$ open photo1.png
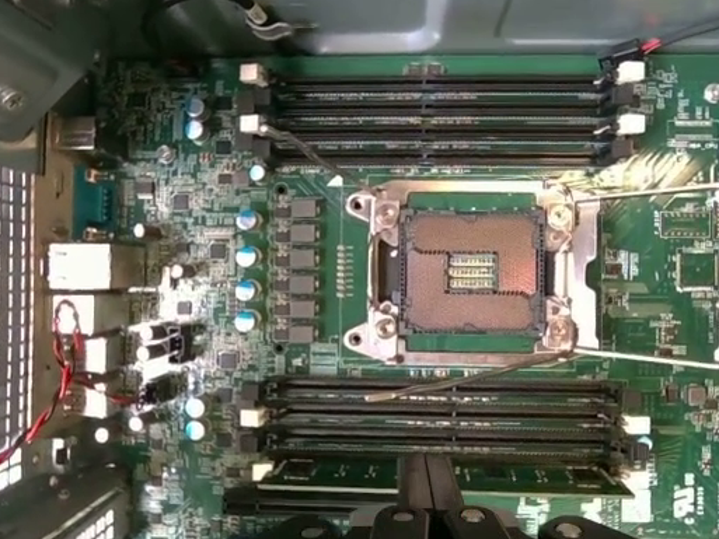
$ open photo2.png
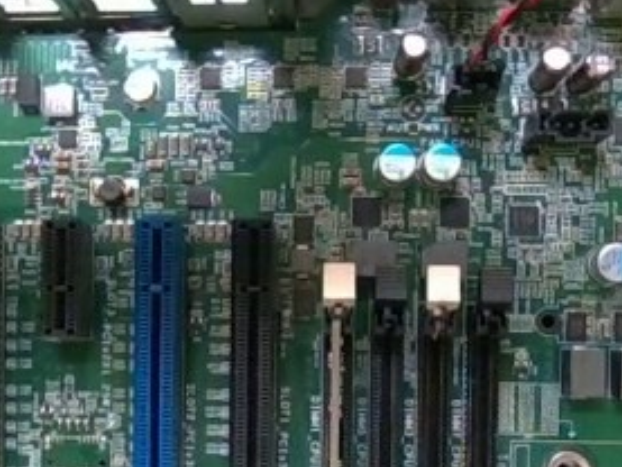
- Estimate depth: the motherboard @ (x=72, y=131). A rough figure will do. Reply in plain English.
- It's roughly 20 cm from the lens.
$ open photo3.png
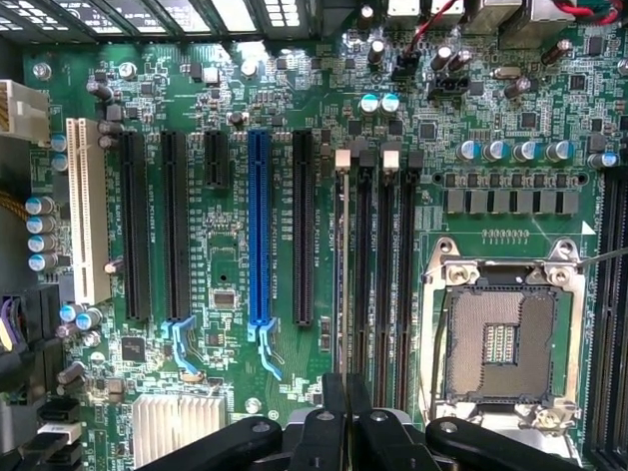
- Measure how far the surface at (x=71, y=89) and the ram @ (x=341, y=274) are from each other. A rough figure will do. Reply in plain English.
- The distance is about 16 cm.
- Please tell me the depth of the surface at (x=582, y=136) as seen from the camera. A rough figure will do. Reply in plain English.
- It's about 18 cm away.
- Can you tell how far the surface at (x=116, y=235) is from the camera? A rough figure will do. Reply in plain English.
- Depth: 19 cm.
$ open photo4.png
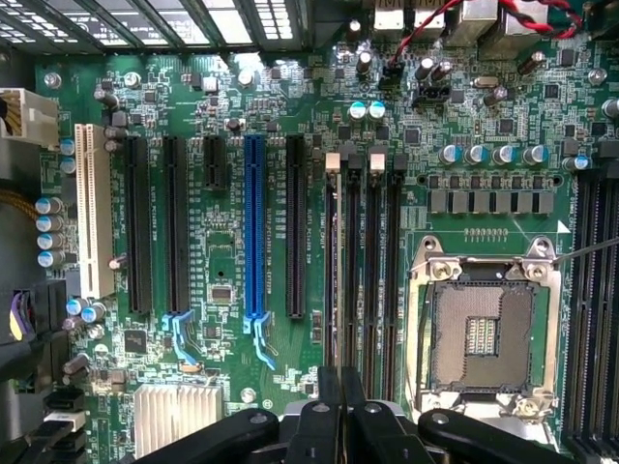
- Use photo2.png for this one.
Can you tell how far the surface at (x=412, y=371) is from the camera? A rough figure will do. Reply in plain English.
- Approximately 19 cm.
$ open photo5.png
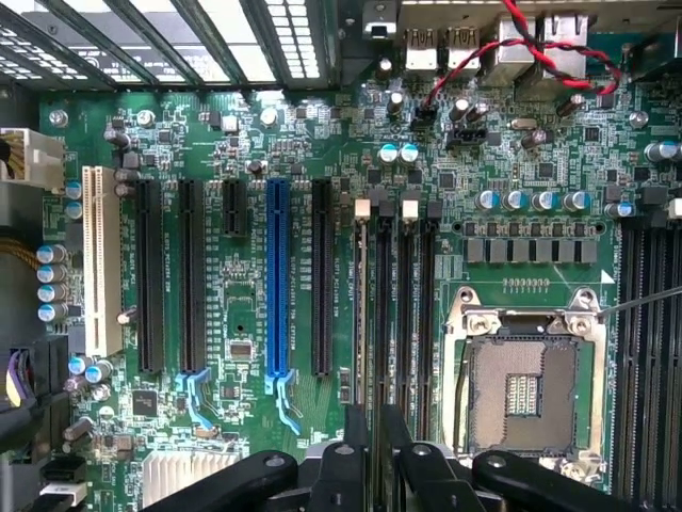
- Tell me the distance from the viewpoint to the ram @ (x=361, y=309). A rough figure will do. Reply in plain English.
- Maybe 20 cm.
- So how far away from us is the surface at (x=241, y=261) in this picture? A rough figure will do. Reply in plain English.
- Its depth is about 20 cm.
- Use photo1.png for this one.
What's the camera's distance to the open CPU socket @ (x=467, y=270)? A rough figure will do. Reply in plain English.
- About 23 cm from the camera.
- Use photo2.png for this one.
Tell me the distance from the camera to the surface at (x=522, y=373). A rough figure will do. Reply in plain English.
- The depth is 19 cm.
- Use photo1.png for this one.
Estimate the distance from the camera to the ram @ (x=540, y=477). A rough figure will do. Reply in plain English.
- It's roughly 20 cm from the lens.
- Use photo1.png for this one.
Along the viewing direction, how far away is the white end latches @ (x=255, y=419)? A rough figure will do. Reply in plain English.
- I'd say 21 cm.
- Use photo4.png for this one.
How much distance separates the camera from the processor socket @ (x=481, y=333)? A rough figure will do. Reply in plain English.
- Depth: 19 cm.
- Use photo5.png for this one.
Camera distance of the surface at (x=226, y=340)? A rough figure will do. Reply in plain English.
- Roughly 20 cm.
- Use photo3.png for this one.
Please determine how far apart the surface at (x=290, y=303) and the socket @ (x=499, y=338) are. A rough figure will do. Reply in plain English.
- I'd say 10 cm.
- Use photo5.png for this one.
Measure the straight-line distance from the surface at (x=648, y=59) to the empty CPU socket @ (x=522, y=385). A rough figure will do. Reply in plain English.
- About 16 cm apart.
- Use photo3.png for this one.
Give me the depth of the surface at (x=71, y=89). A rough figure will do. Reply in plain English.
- 19 cm or so.
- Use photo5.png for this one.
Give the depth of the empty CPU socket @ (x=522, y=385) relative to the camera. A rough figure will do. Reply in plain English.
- About 20 cm from the camera.
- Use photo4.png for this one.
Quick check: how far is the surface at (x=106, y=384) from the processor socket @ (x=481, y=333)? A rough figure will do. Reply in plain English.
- 20 cm
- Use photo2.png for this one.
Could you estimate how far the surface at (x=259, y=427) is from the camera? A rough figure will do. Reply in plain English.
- Roughly 18 cm from the viewpoint.
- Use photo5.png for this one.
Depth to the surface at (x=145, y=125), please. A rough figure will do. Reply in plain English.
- 20 cm from the camera.
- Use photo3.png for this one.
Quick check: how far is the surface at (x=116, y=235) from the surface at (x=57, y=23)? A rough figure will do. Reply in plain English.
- The distance is about 10 cm.
